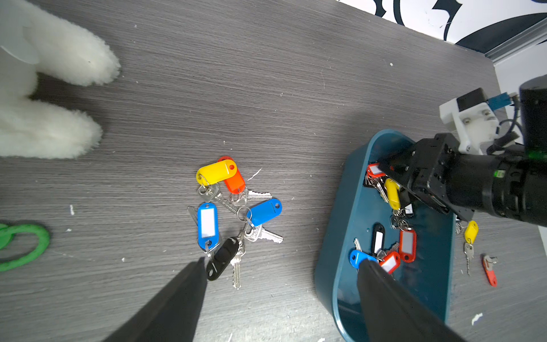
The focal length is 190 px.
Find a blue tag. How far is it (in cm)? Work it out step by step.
Location: (266, 210)
Opposite edges: (250, 218), (281, 203)
Span in pixels = √((281 − 250)² + (218 − 203)²) = 34 px
Real span ≈ 4.4 cm
Depth = focal length × real span ÷ span in pixels = 190 × 4.4 ÷ 34 = 24.6 cm
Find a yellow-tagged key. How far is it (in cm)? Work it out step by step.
Location: (219, 171)
Opposite edges: (196, 179), (236, 166)
Span in pixels = √((236 − 196)² + (179 − 166)²) = 42 px
Real span ≈ 5.0 cm
Depth = focal length × real span ÷ span in pixels = 190 × 5.0 ÷ 42 = 22.6 cm
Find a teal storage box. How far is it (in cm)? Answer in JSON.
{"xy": [434, 273], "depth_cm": 26.0}
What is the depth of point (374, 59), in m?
0.385
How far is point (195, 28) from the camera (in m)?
0.273
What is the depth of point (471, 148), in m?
0.217
